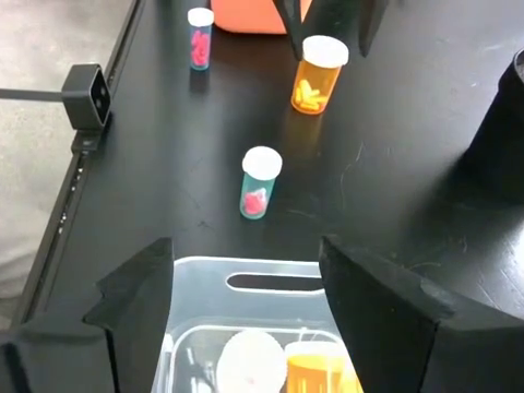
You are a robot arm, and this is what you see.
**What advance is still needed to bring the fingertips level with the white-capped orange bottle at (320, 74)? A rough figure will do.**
260 mm

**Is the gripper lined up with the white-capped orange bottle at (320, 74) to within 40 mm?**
nope

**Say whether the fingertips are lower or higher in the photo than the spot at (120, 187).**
lower

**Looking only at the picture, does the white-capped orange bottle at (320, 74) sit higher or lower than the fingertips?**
higher

